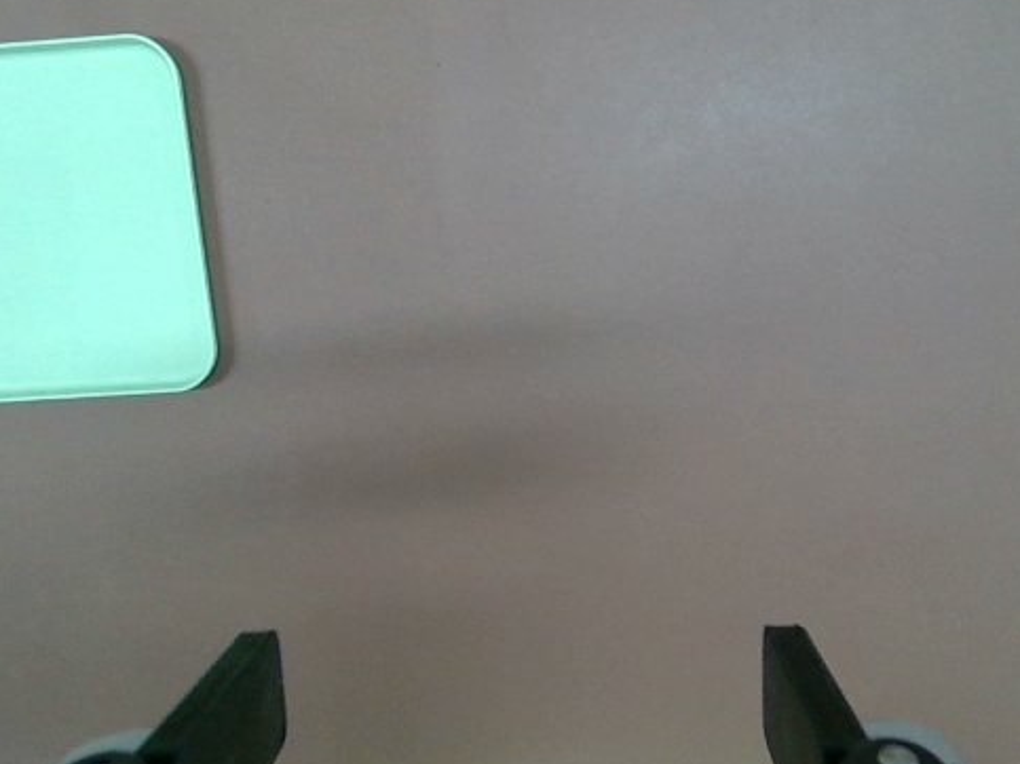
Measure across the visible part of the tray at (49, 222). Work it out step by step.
Real size: about 26.7 cm
Opposite edges: (37, 42), (58, 396)
Size in pixels = sqrt((58 - 37)^2 + (396 - 42)^2) = 355 px
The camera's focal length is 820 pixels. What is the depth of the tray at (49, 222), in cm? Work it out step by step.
Depth = focal length * real size / size in pixels = 820 * 26.7 / 355 = 61.7 cm
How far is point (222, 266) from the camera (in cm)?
62.1
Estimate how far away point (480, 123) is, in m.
0.597
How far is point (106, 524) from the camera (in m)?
0.657
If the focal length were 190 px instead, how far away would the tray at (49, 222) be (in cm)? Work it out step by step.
Depth = focal length * real size / size in pixels = 190 * 26.7 / 355 = 14.3 cm
